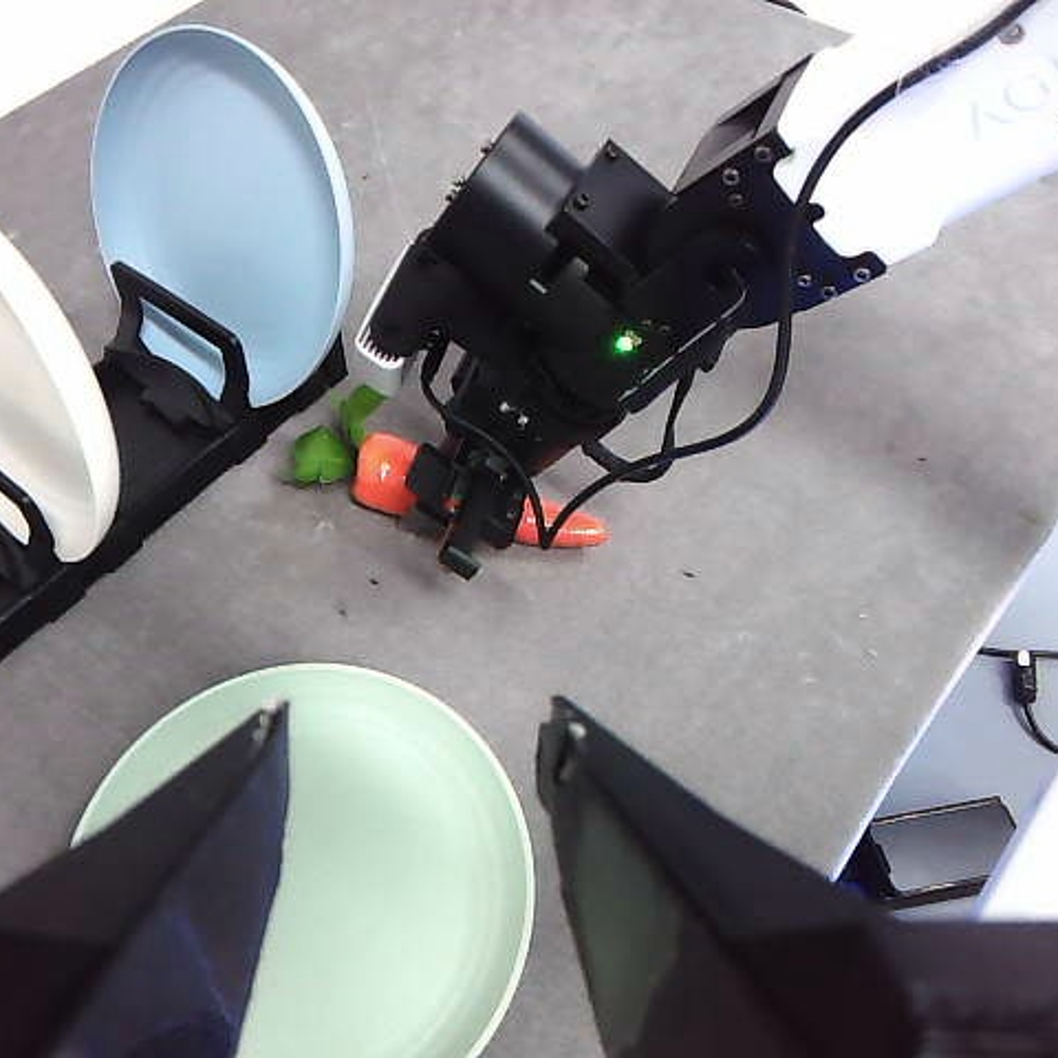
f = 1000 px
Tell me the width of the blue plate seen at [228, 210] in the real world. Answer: About 182 mm.
